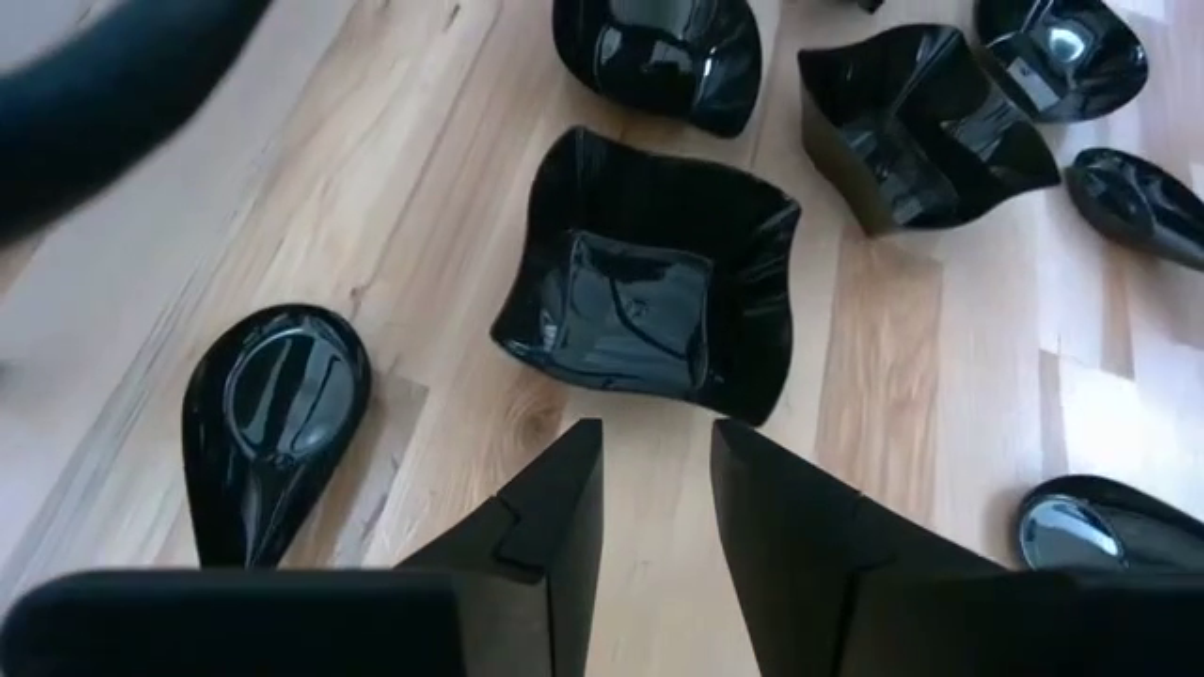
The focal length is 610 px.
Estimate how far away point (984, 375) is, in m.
0.238
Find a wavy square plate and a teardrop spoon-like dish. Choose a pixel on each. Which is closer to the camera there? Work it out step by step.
Wavy square plate: pixel (648, 283), depth ≈ 22.4 cm
Teardrop spoon-like dish: pixel (269, 407), depth ≈ 17.7 cm
Compare the depths: 17.7 < 22.4
Closer: teardrop spoon-like dish
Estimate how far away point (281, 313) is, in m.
0.190
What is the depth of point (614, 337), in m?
0.214
